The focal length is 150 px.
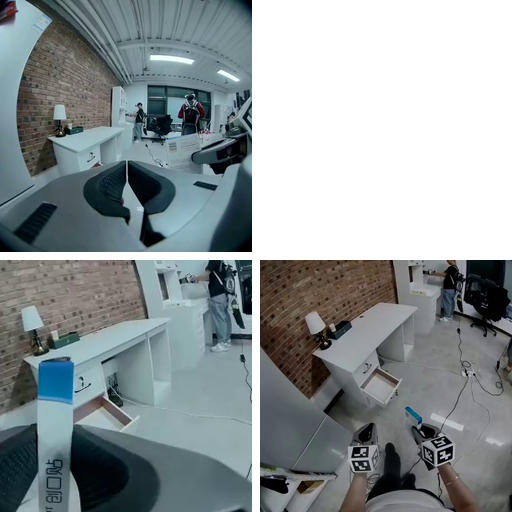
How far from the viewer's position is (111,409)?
3.801 feet

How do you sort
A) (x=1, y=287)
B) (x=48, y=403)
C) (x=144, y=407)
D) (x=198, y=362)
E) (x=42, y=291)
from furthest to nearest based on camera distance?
1. (x=198, y=362)
2. (x=144, y=407)
3. (x=42, y=291)
4. (x=1, y=287)
5. (x=48, y=403)

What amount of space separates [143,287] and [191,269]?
1.495 metres

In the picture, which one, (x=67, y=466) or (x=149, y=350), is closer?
(x=67, y=466)

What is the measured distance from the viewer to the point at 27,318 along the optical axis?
928 millimetres

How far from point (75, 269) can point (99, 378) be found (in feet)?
4.015

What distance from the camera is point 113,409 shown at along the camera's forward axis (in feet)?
3.756

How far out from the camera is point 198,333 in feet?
7.359

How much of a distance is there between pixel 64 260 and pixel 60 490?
177.7cm

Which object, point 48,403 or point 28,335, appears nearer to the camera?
point 48,403

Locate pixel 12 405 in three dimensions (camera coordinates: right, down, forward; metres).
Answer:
(-0.962, 0.230, 1.131)

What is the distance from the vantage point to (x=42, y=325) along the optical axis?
102.3 cm

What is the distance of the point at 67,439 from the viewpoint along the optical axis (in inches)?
3.99

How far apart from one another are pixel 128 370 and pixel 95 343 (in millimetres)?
639

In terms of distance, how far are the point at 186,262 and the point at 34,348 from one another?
3372 mm

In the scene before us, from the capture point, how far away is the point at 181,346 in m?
2.286

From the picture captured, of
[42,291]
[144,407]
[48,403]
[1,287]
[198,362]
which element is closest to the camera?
[48,403]

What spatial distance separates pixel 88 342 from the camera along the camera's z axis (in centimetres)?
121.8

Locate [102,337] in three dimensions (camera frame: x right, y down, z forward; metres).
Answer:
(-0.190, -0.415, 1.309)

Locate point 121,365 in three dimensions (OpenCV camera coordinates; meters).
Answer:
(-0.045, -0.224, 1.741)

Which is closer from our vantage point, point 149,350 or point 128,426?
point 128,426

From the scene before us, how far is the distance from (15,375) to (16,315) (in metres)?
0.539

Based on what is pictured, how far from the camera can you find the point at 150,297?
7.133 feet
